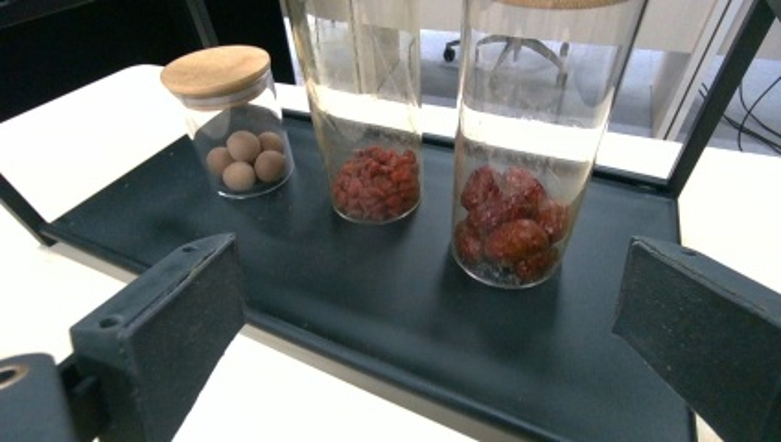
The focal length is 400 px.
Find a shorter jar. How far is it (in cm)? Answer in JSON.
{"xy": [218, 78], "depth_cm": 23.8}
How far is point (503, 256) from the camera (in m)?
0.204
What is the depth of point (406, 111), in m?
0.219
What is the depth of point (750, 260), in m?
0.233
